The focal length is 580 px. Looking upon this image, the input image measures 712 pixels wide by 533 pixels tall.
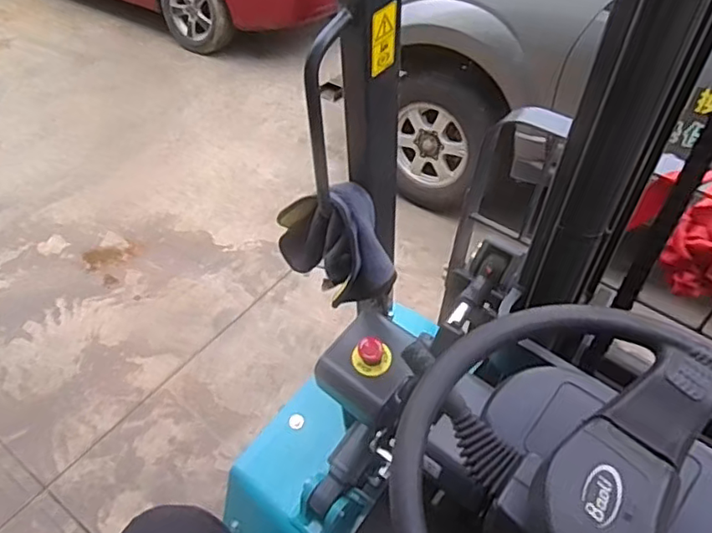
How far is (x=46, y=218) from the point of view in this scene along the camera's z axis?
8.047 ft

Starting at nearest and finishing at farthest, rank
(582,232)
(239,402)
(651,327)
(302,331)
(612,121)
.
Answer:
(651,327) → (612,121) → (582,232) → (239,402) → (302,331)

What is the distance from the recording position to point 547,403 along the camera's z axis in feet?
2.198

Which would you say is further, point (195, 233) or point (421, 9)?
point (195, 233)

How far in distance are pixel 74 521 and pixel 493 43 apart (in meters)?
2.183

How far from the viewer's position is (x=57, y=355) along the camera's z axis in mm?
2025

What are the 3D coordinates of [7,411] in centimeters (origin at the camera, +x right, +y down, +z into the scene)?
(-115.3, 47.7, 183.7)

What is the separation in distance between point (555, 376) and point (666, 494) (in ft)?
0.817

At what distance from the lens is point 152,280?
231.8 cm

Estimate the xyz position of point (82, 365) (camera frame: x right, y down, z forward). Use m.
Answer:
(-0.986, 0.353, 2.016)

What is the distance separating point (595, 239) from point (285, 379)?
135.4 centimetres

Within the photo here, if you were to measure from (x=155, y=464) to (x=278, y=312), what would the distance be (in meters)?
0.718

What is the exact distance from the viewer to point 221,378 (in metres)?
2.050

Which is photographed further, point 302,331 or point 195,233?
point 195,233

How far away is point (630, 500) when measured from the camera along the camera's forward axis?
1.407 ft

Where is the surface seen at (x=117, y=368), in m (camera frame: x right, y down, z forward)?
(-0.853, 0.361, 2.011)

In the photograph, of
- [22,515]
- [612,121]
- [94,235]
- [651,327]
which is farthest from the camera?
[94,235]

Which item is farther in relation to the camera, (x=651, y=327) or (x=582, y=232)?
(x=582, y=232)

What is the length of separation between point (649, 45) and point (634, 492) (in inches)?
20.41

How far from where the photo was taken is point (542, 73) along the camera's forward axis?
7.229 feet

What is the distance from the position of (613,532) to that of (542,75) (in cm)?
206.4

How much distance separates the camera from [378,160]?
718mm

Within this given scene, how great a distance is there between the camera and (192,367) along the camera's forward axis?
6.799 feet
